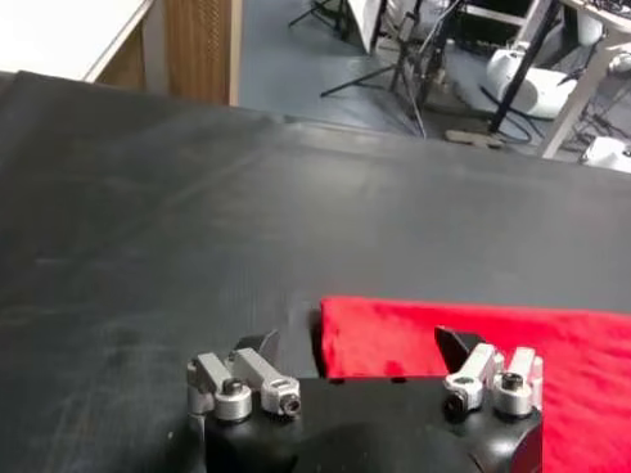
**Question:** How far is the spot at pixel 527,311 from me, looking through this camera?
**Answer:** 27.1 cm, roughly.

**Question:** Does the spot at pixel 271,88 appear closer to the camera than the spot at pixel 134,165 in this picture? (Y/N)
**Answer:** N

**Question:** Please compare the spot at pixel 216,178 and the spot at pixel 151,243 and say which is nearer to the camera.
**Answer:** Closer: the spot at pixel 151,243

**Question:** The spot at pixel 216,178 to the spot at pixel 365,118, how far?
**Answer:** It's about 193.3 cm.

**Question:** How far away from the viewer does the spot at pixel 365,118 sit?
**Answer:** About 214.5 cm from the camera.

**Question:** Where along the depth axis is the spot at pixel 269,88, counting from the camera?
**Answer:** The depth is 219.3 cm.

